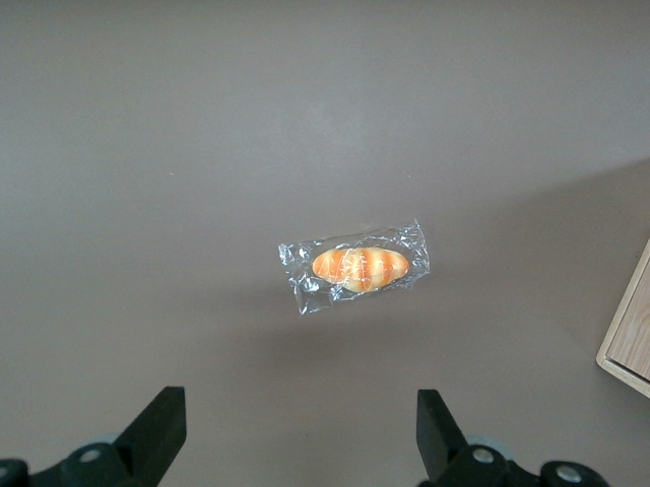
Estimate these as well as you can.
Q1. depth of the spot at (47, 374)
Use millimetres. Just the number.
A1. 567

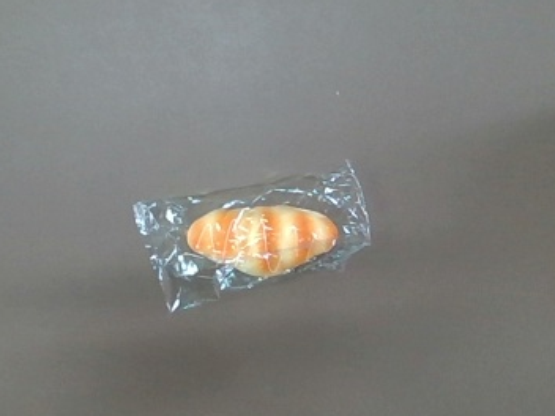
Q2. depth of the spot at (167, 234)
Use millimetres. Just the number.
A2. 530

